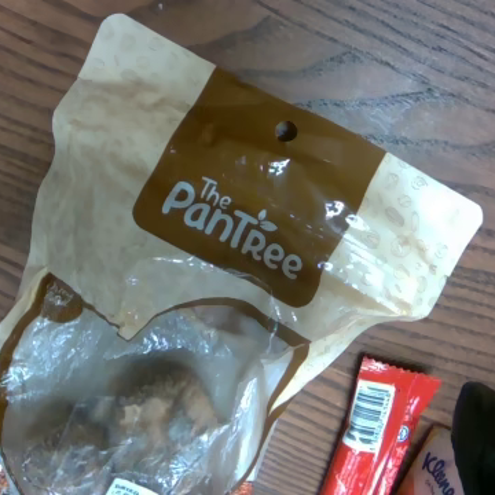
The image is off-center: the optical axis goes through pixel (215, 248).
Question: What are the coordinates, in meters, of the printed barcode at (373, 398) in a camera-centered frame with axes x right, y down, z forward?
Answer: (0.068, 0.064, 0.189)

